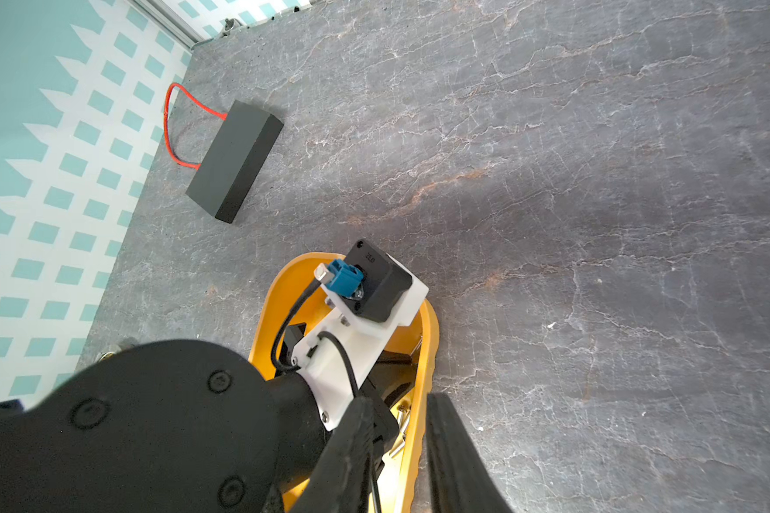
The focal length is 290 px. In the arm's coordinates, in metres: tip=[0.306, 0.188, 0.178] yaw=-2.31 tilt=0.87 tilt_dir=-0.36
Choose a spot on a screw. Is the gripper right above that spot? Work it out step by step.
Screw: pixel (89, 411)
Spot straight below the gripper: (484, 385)
Gap right in the picture ≈ -0.066 m
Gap up in the picture ≈ 0.004 m
Picture right, in the arm's axes = (cos(yaw), sin(yaw)) = (cos(-2.31), sin(-2.31)) = (-0.674, -0.739)
Picture up, in the arm's axes = (-sin(yaw), cos(yaw)) = (0.739, -0.674)
Move = gap right × picture right + gap up × picture up = -0.066 × (-0.674, -0.739) + 0.004 × (0.739, -0.674) = (0.047, 0.046) m
Goal = tip + move = (0.306, 0.188) + (0.047, 0.046) = (0.353, 0.234) m
Distance to move = √(0.047² + 0.046²) = 0.066 m
Lined up (within 0.02 m)? 0.066 ≥ 0.02, so no
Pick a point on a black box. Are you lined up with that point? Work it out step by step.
Black box: pixel (238, 151)
Spot straight below the gripper: (484, 385)
Gap right in the picture ≈ -0.319 m
Gap up in the picture ≈ 0.284 m
Picture right, in the arm's axes = (cos(yaw), sin(yaw)) = (cos(-2.31), sin(-2.31)) = (-0.674, -0.739)
Picture up, in the arm's axes = (-sin(yaw), cos(yaw)) = (0.739, -0.674)
Move = gap right × picture right + gap up × picture up = -0.319 × (-0.674, -0.739) + 0.284 × (0.739, -0.674) = (0.425, 0.044) m
Goal = tip + move = (0.306, 0.188) + (0.425, 0.044) = (0.731, 0.232) m
Distance to move = √(0.425² + 0.044²) = 0.427 m
Lined up (within 0.02 m)? 0.427 ≥ 0.02, so no
